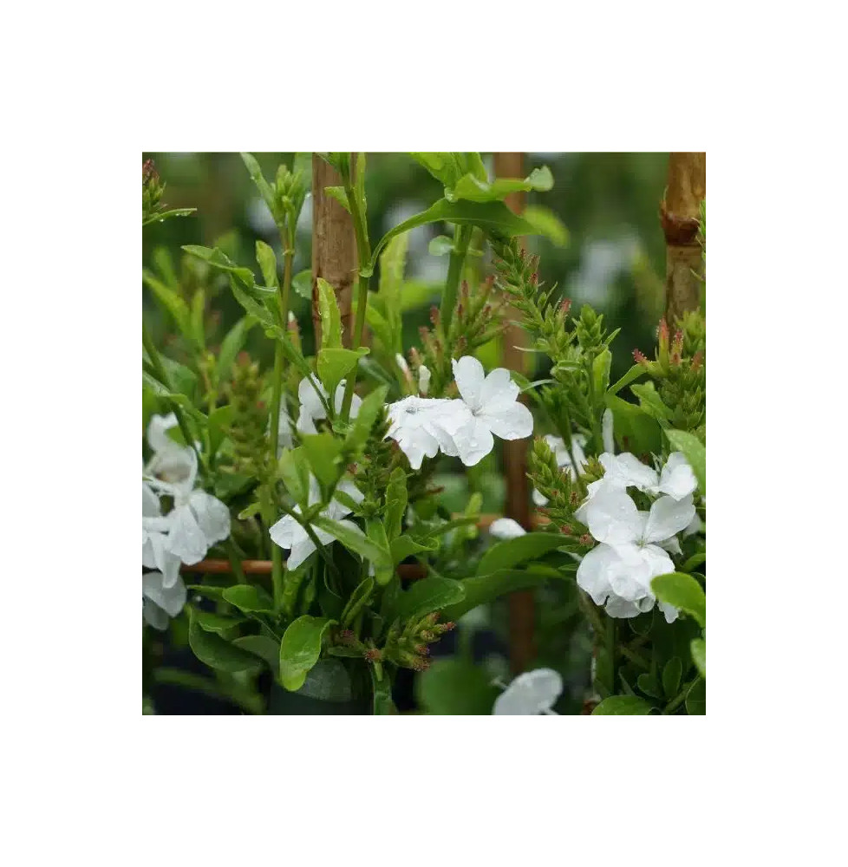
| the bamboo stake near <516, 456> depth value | 53 centimeters. |
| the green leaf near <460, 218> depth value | 38 centimeters. |
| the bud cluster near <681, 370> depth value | 37 centimeters. |
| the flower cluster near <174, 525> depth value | 41 centimeters. |
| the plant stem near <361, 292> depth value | 38 centimeters. |
